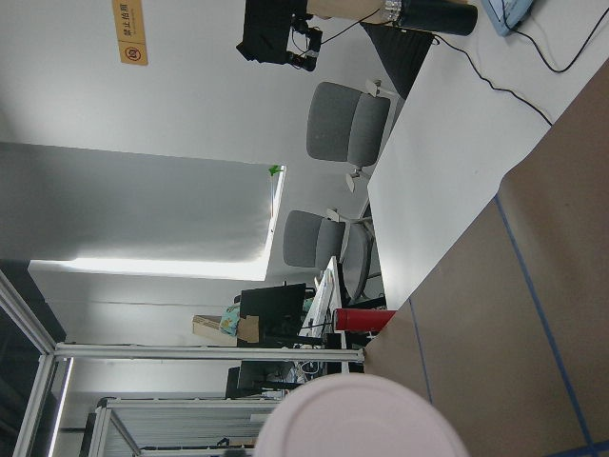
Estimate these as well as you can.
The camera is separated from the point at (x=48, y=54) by 259.1 cm.
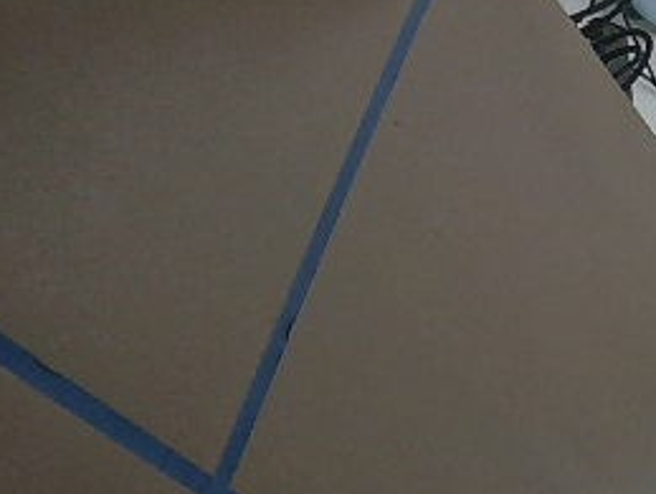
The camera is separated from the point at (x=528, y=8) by 72.7 cm.
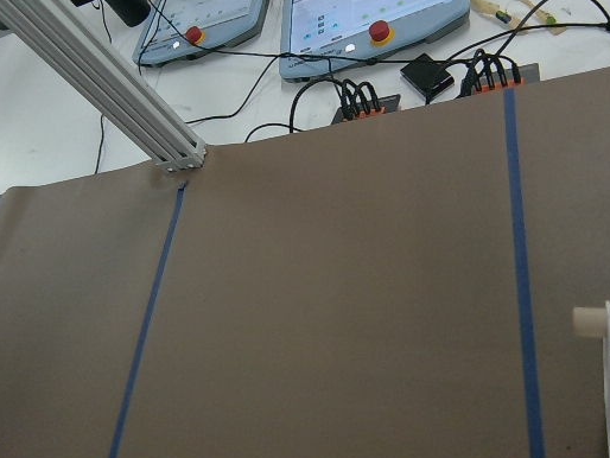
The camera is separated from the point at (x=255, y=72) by 92.9 cm.
